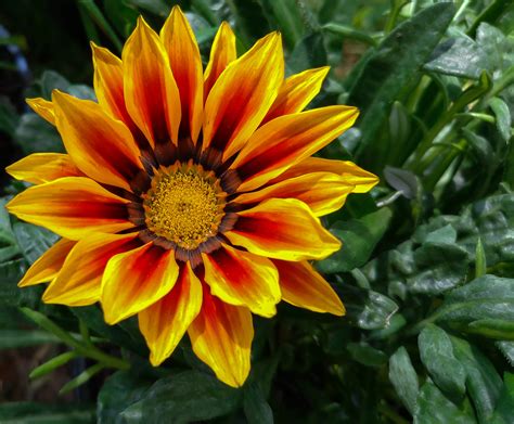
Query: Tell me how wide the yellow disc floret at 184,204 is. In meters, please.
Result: 0.019
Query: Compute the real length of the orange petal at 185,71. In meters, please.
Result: 0.029
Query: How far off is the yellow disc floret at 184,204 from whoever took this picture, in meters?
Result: 0.251
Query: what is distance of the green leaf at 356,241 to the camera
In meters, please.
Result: 0.241
